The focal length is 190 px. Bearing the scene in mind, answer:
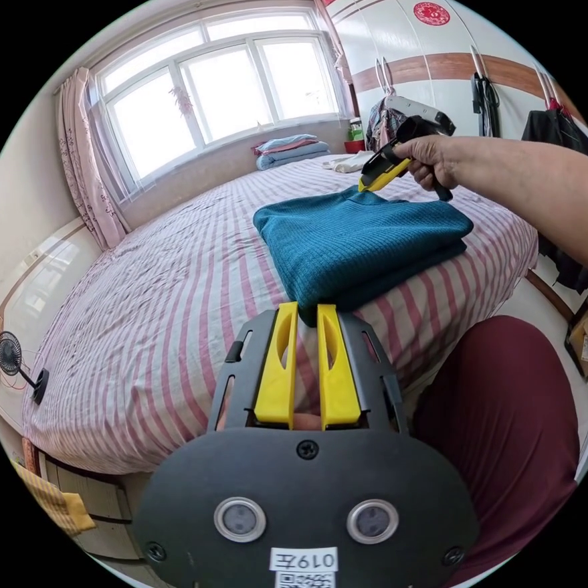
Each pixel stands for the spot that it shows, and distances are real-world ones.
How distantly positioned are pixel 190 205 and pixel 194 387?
7.069 feet

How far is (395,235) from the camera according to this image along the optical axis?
0.256m

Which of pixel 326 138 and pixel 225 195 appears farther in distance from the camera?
pixel 326 138

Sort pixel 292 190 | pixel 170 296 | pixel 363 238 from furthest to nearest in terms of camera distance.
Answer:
pixel 292 190 > pixel 170 296 > pixel 363 238

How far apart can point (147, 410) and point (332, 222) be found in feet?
1.807

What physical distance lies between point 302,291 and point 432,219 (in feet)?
0.869

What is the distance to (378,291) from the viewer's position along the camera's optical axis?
0.923 ft

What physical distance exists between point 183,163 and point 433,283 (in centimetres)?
331.4

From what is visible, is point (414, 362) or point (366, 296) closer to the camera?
point (366, 296)

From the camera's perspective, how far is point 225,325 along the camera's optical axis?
12.77 inches

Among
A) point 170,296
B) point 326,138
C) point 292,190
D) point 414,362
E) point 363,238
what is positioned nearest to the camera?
point 363,238

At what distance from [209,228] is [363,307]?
0.856m

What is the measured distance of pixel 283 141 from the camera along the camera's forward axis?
190.8 centimetres

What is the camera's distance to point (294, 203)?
57.0cm

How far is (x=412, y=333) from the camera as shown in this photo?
27.9cm

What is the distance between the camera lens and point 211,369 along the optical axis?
10.75 inches

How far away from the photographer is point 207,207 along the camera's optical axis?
1.317 metres

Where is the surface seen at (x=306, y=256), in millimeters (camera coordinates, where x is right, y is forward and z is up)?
(18, 280, 57)

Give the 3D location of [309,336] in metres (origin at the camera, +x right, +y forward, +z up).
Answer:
(0.023, 0.276, -0.063)

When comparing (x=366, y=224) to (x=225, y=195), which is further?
(x=225, y=195)

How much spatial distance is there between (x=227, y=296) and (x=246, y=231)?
0.358m

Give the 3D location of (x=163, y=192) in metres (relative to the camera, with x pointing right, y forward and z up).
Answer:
(-1.998, 2.254, 1.567)

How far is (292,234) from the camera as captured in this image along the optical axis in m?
0.382
